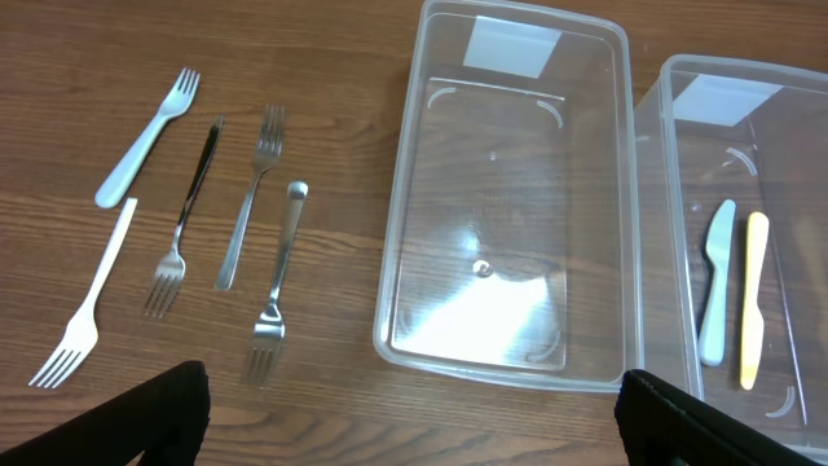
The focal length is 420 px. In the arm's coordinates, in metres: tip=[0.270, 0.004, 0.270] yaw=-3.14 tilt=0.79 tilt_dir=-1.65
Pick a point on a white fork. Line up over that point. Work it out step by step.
White fork: at (176, 102)
Spot straight below the gripper: (384, 379)
Offset right in the picture ~ -0.219 m
Offset up in the picture ~ 0.259 m
Picture right, in the arm's axes = (cos(yaw), sin(yaw)) = (cos(-3.14), sin(-3.14)) = (-1.000, -0.002)
Picture up, in the arm's axes = (-sin(yaw), cos(yaw)) = (0.002, -1.000)
Move = offset right * picture right + offset up * picture up = -0.219 * (-1.000, -0.002) + 0.259 * (0.002, -1.000) = (0.220, -0.259) m
Target = tip + move = (0.270, 0.004) + (0.220, -0.259) = (0.490, -0.255) m
Distance to move = sqrt(0.220**2 + (-0.259)**2) = 0.340 m
Lined up to begin with (within 0.02 m)? 0.340 >= 0.02, so no
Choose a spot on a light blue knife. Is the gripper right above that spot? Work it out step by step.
Light blue knife: at (719, 233)
Spot straight below the gripper: (384, 379)
Offset right in the picture ~ 0.327 m
Offset up in the picture ~ 0.141 m
Picture right, in the arm's axes = (cos(yaw), sin(yaw)) = (cos(-3.14), sin(-3.14)) = (-1.000, -0.002)
Picture up, in the arm's axes = (-sin(yaw), cos(yaw)) = (0.002, -1.000)
Move = offset right * picture right + offset up * picture up = 0.327 * (-1.000, -0.002) + 0.141 * (0.002, -1.000) = (-0.327, -0.142) m
Target = tip + move = (0.270, 0.004) + (-0.327, -0.142) = (-0.057, -0.138) m
Distance to move = sqrt((-0.327)**2 + (-0.142)**2) = 0.357 m
Lined up (within 0.02 m)? 0.357 >= 0.02, so no
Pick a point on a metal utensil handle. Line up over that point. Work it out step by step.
Metal utensil handle: at (298, 189)
Spot straight below the gripper: (384, 379)
Offset right in the picture ~ -0.090 m
Offset up in the picture ~ 0.172 m
Picture right, in the arm's axes = (cos(yaw), sin(yaw)) = (cos(-3.14), sin(-3.14)) = (-1.000, -0.002)
Picture up, in the arm's axes = (-sin(yaw), cos(yaw)) = (0.002, -1.000)
Move = offset right * picture right + offset up * picture up = -0.090 * (-1.000, -0.002) + 0.172 * (0.002, -1.000) = (0.090, -0.172) m
Target = tip + move = (0.270, 0.004) + (0.090, -0.172) = (0.360, -0.168) m
Distance to move = sqrt(0.090**2 + (-0.172)**2) = 0.194 m
Lined up to begin with (within 0.02 m)? 0.194 >= 0.02, so no
